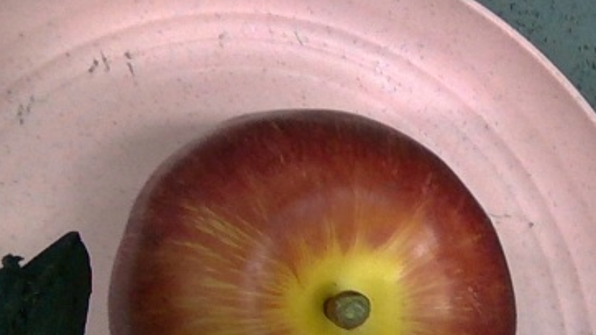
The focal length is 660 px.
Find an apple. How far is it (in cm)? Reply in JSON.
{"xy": [312, 296], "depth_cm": 10.2}
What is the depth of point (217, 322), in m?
0.099
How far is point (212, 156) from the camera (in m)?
0.113
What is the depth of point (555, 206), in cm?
19.3
